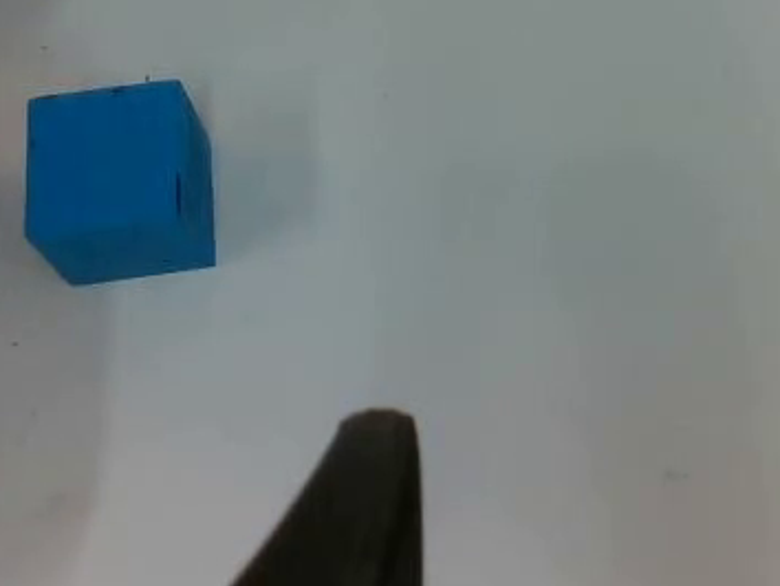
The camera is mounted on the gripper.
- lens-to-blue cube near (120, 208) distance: 0.427 meters
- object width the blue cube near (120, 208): 0.063 meters
